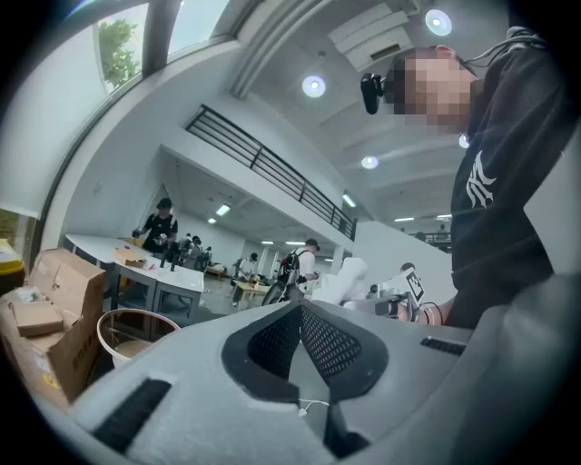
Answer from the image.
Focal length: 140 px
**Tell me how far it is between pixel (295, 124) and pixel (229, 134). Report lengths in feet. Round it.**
Around 7 ft

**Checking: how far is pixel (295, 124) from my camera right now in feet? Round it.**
Around 11 ft

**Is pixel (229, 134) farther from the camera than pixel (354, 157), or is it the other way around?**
Pixel (354, 157)

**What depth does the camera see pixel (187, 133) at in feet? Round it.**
Around 6 ft

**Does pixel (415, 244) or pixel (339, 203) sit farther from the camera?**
Pixel (339, 203)

